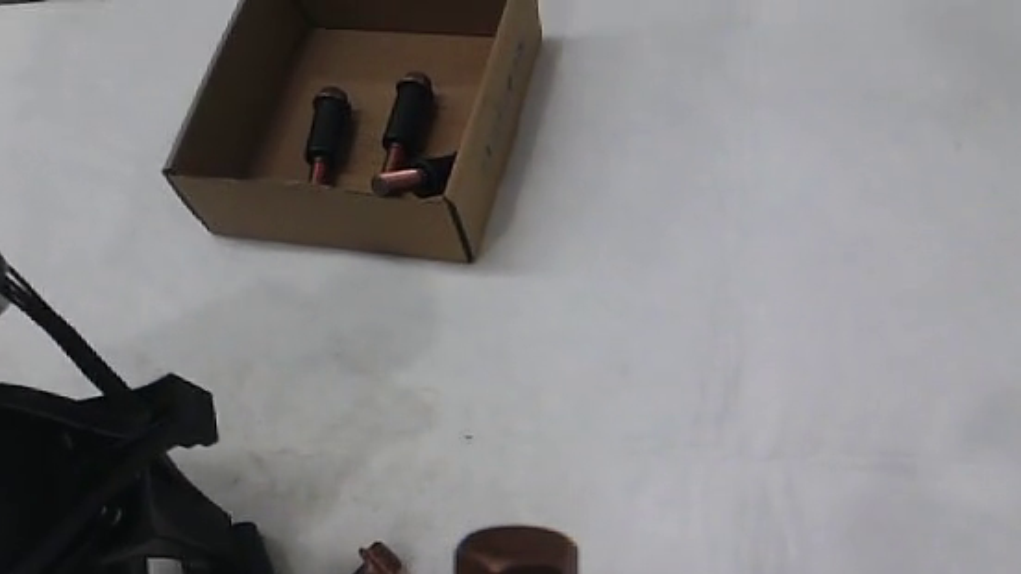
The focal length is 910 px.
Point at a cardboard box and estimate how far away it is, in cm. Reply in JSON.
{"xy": [320, 212], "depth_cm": 44.2}
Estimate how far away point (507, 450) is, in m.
0.408
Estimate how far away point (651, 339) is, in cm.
41.9
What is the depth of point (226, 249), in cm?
48.3
